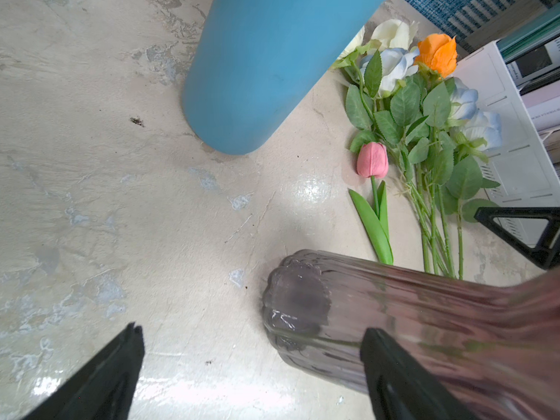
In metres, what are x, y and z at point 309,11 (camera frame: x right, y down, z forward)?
(0.013, -0.088, 0.115)

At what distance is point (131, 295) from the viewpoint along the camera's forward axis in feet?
0.64

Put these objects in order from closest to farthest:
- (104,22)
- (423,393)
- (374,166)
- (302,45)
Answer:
(423,393)
(302,45)
(104,22)
(374,166)

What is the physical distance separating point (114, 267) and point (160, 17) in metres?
0.24

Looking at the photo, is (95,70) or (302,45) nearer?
(302,45)

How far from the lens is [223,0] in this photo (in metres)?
0.14

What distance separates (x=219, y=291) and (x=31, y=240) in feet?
0.49

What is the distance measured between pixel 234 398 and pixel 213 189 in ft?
0.58

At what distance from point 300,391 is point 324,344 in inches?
4.34

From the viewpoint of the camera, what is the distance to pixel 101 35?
0.690ft

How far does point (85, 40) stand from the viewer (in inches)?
7.98

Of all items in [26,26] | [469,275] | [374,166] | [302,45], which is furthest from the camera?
[469,275]

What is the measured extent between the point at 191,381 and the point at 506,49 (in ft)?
1.97

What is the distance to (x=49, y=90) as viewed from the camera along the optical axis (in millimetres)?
184

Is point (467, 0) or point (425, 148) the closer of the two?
point (425, 148)

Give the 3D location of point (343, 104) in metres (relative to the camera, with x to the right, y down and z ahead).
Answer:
(0.085, -0.138, 0.351)

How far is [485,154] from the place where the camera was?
1.541ft

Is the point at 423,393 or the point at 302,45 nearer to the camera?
the point at 423,393

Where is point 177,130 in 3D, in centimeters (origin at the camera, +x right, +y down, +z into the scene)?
(-10.1, -7.3, 23.2)

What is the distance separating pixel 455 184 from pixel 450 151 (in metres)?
0.08

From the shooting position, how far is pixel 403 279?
0.16 metres

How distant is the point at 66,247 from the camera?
0.579ft

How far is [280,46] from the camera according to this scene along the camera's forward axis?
0.439 ft
